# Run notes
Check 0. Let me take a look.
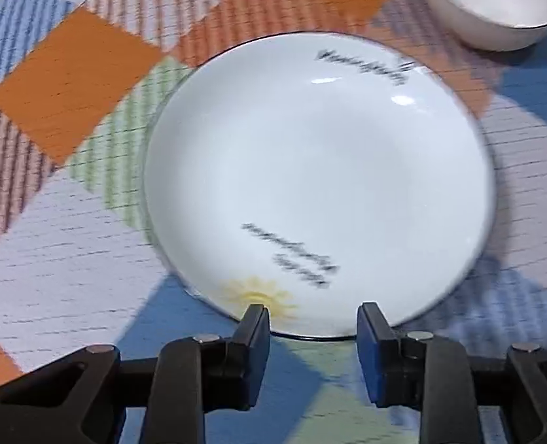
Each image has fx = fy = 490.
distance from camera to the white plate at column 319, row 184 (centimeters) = 29.6
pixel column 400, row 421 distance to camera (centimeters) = 26.0
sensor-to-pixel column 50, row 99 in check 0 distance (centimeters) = 36.6
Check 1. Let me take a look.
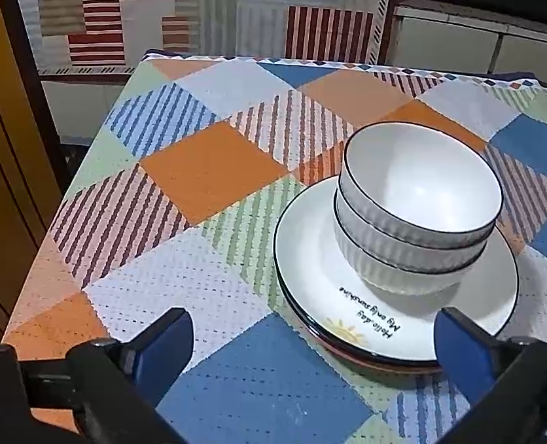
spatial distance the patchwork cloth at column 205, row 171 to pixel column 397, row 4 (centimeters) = 107.7
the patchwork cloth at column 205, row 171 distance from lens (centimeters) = 52.3
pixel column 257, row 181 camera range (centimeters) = 51.4
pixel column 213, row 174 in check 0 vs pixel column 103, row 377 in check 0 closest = pixel column 103, row 377 in check 0
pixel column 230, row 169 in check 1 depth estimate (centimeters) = 52.7
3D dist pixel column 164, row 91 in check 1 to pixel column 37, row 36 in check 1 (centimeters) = 110.4
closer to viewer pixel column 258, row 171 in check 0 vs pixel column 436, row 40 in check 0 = pixel column 258, row 171 in check 0
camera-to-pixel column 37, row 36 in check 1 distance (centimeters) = 141.8
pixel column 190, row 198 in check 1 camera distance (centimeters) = 49.3
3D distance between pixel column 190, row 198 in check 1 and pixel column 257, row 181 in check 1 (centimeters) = 7.3
